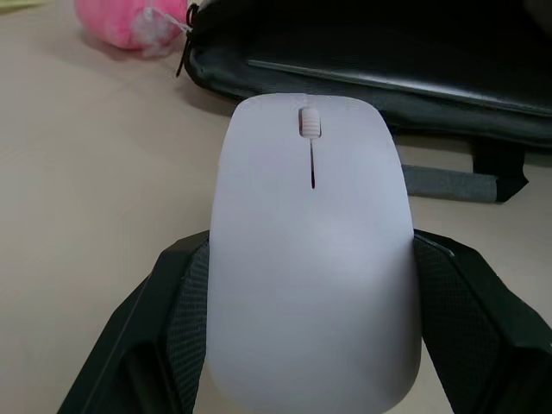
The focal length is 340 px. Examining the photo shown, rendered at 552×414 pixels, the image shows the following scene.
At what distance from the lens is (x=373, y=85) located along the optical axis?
9.26 inches

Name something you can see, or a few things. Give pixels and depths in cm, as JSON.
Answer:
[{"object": "small flat white plastic mouse", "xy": [312, 249], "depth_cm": 8.4}]

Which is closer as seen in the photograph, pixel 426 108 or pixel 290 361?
pixel 290 361

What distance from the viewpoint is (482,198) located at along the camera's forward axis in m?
0.217

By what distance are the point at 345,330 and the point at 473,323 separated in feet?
0.087

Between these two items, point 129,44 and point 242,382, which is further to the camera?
point 129,44

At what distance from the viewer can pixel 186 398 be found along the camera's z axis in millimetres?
67

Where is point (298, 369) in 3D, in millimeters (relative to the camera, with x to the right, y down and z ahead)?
(5, 37, 77)

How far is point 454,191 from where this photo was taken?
8.61 inches

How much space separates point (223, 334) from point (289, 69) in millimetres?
206

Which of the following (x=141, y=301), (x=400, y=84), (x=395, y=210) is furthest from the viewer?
(x=400, y=84)

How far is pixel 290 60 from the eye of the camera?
0.241 m

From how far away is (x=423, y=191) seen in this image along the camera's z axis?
21.9 cm

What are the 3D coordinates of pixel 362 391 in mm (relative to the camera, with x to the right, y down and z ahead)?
(20, 42, 77)

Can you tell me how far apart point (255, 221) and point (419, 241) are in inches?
1.62

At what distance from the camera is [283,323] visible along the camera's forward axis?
0.257ft

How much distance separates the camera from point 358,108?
117 mm

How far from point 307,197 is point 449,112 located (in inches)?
7.86
